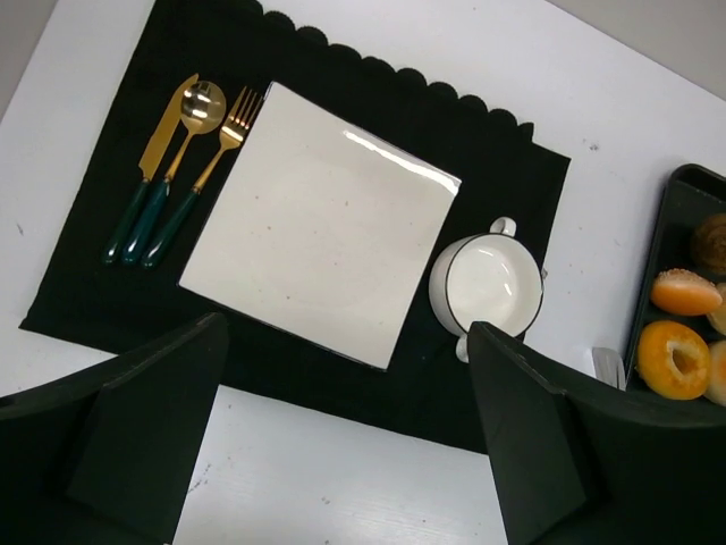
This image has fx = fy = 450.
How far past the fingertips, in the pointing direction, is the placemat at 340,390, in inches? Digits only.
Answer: 4.3
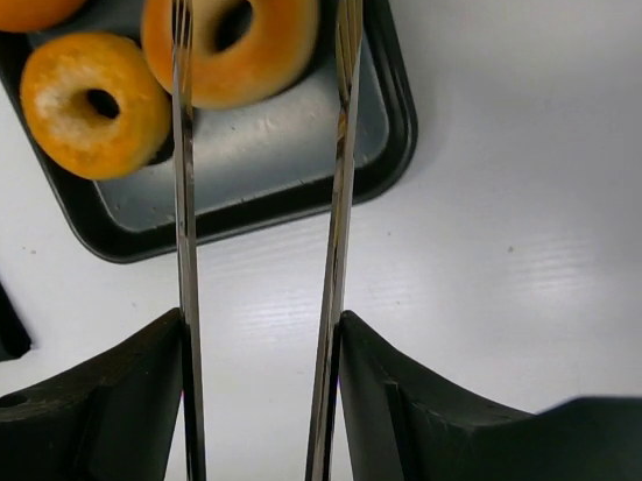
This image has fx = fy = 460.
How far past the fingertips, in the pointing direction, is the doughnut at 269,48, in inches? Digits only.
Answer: 5.6
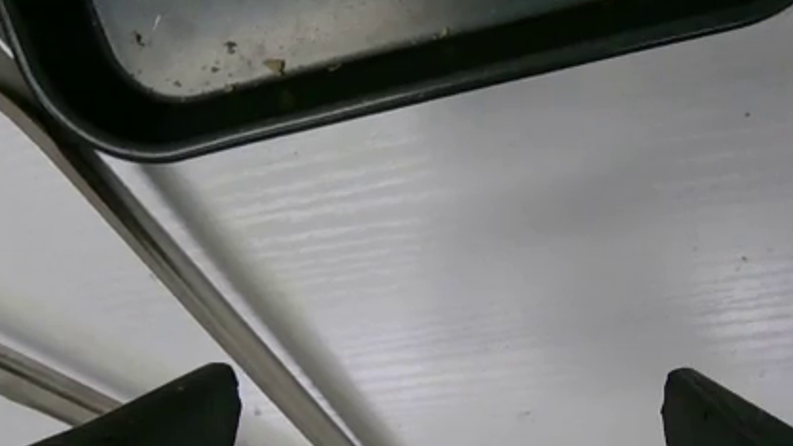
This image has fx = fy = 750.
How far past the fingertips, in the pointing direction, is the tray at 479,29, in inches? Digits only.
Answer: 4.8
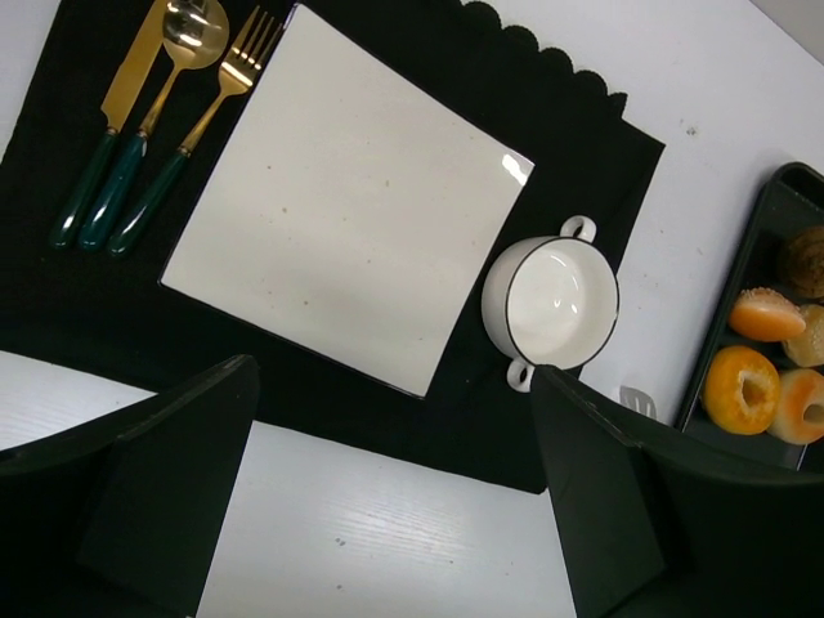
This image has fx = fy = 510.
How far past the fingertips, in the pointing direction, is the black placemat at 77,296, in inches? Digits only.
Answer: 5.3
